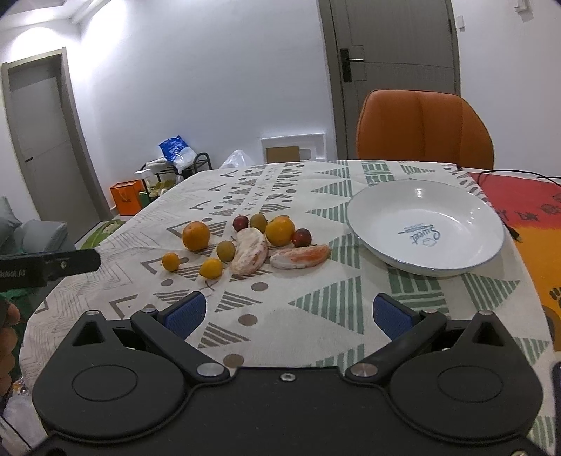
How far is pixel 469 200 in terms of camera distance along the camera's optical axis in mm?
309

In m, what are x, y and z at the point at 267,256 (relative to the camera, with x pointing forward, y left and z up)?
(0.327, 0.025, -0.031)

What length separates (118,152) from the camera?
7.116 ft

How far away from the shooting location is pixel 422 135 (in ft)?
2.414

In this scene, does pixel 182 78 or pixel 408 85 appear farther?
pixel 182 78

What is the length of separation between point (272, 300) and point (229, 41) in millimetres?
1888

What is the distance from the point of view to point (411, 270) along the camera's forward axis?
0.764ft

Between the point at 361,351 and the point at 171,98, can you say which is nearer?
the point at 361,351

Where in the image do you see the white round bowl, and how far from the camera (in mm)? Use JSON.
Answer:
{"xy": [426, 228], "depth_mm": 318}

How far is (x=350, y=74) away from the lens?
1436 mm

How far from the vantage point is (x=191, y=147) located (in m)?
1.989

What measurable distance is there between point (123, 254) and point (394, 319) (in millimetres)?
421

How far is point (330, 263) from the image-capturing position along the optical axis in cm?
29.5

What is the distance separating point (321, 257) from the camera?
0.972 ft

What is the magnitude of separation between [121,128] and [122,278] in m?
2.426

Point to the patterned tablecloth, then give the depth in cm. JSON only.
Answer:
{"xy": [316, 316], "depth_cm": 23.6}

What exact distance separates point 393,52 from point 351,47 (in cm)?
27.1

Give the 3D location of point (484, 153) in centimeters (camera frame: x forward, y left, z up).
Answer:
(63.0, -62.1, 24.9)

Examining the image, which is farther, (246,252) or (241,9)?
(241,9)
